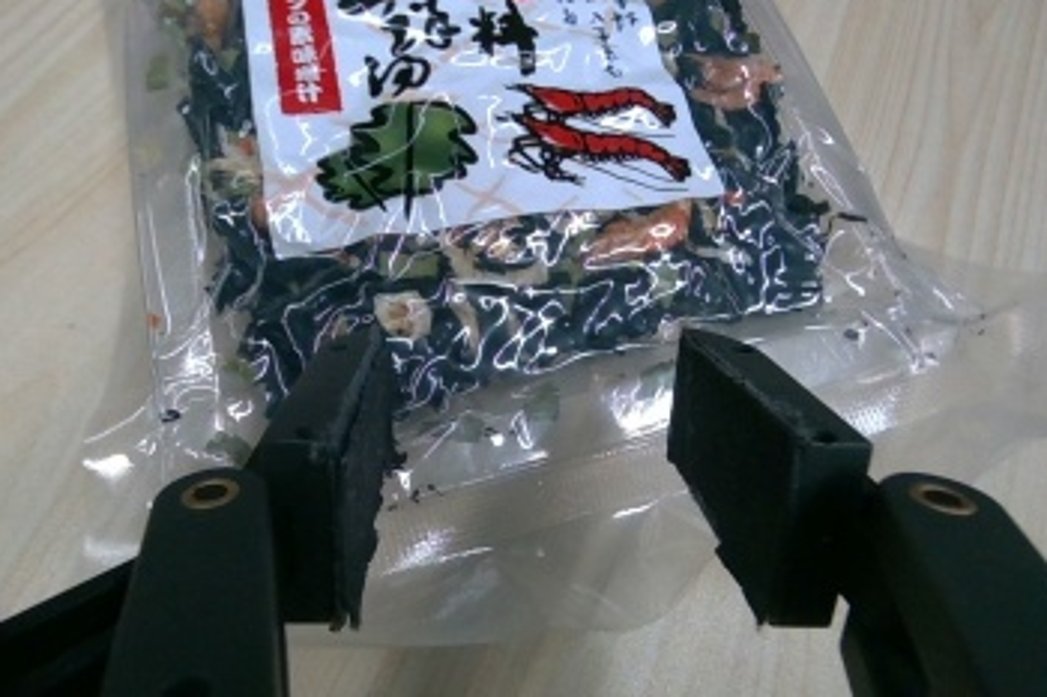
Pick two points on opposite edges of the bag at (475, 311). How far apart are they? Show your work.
True size ~ 20.4 cm
Endpoints: (151, 311), (1030, 311)
Size in pixels = 1030 - 151 = 879 px
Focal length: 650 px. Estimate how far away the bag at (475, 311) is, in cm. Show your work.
Distance from the camera = focal length * true size / size in pixels = 650 * 20.4 / 879 = 15.1 cm
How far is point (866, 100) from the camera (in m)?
0.181
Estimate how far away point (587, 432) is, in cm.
13.4
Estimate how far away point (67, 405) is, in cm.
12.9
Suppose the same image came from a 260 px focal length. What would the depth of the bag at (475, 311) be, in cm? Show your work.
Distance from the camera = focal length * true size / size in pixels = 260 * 20.4 / 879 = 6.0 cm
